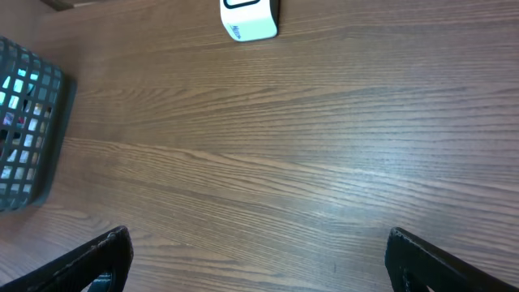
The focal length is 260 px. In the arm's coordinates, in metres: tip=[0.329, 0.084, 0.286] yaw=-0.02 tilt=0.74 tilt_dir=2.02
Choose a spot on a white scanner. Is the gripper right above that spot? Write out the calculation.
White scanner: at (249, 16)
Going straight down, the gripper lands at: (339, 213)
Error right in the picture ≈ -0.116 m
Error up in the picture ≈ 0.305 m
Picture right, in the arm's axes = (cos(yaw), sin(yaw)) = (cos(-0.02), sin(-0.02)) = (1.000, -0.020)
Picture up, in the arm's axes = (-sin(yaw), cos(yaw)) = (0.020, 1.000)
Move = error right * picture right + error up * picture up = -0.116 * (1.000, -0.020) + 0.305 * (0.020, 1.000) = (-0.110, 0.307) m
Target = tip + move = (0.329, 0.084) + (-0.110, 0.307) = (0.219, 0.391) m
Distance to move = sqrt((-0.110)^2 + 0.307^2) = 0.326 m
Lined up (within 0.02 m)? 0.326 >= 0.02, so no
